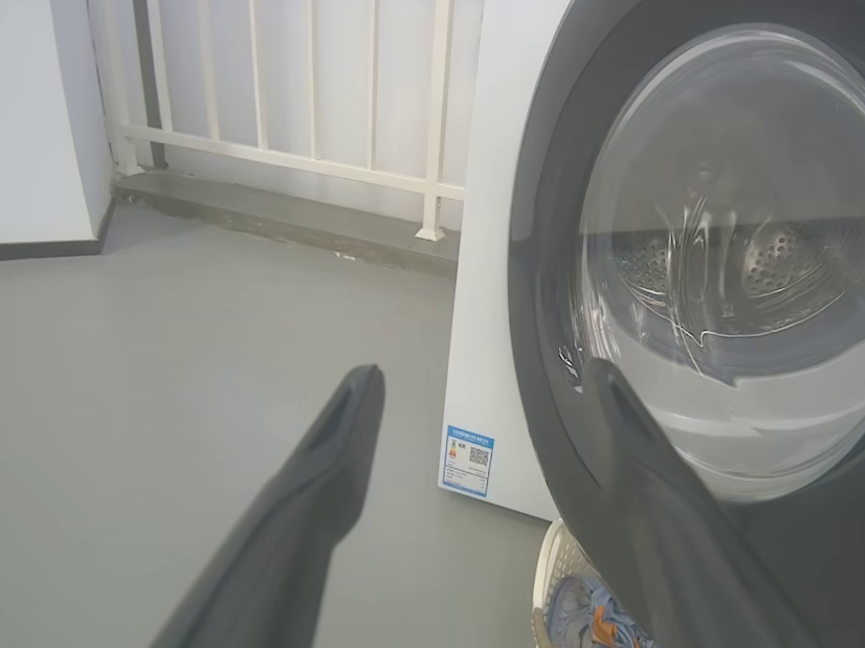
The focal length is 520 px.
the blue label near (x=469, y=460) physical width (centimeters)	7.2
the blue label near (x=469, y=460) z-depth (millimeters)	705
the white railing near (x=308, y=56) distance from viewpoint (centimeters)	145.5
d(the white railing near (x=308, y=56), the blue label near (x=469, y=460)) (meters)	1.317
